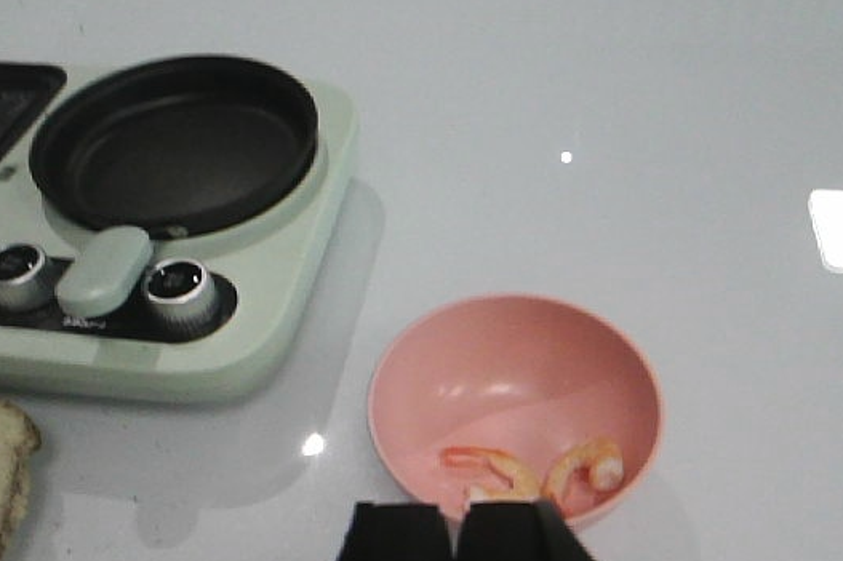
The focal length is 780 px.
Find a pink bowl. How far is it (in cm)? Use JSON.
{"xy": [528, 376], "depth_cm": 40.9}
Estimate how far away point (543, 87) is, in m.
0.614
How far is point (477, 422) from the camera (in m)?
0.403
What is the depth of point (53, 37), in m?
0.683
